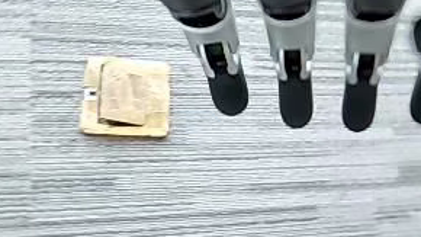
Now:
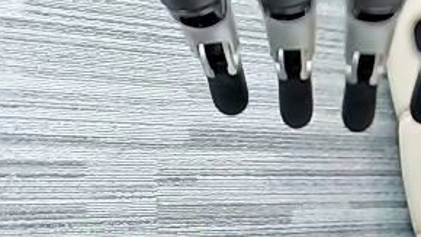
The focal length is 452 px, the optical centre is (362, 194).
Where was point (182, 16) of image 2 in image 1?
on the gripper
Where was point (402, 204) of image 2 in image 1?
out of view
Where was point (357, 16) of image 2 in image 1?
on the gripper
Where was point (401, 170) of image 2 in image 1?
out of view
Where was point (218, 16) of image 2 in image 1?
on the gripper
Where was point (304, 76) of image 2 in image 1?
on the gripper
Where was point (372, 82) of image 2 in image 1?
on the gripper
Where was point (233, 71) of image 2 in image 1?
on the gripper
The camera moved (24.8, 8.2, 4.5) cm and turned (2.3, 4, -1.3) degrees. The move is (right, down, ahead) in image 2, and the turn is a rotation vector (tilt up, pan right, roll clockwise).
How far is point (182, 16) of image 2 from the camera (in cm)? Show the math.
Match in image 1: it moves with the camera, so can't triangulate
Estimated depth ~ 13.0 cm
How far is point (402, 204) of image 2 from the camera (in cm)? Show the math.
Match in image 1: out of view, so can't triangulate
Estimated depth ~ 75.8 cm
